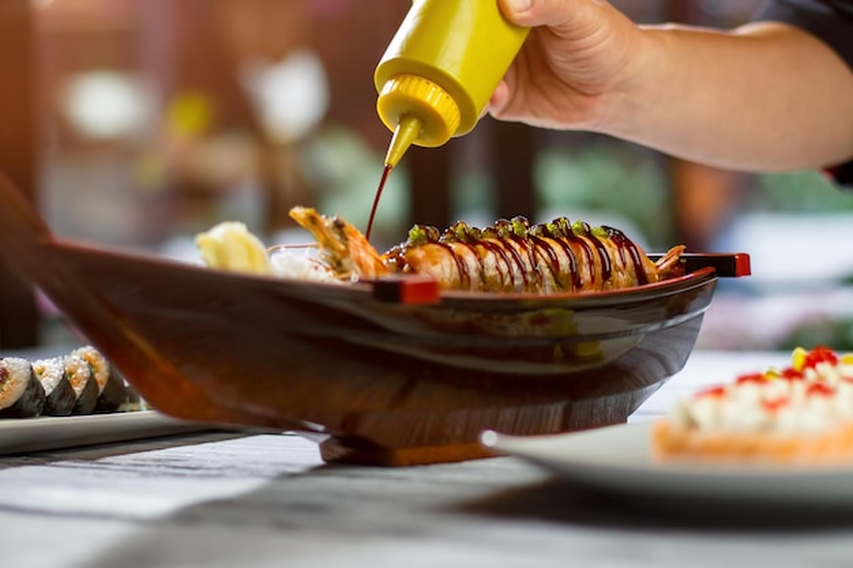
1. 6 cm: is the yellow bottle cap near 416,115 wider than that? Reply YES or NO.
NO
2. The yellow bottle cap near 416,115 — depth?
about 85.7 cm
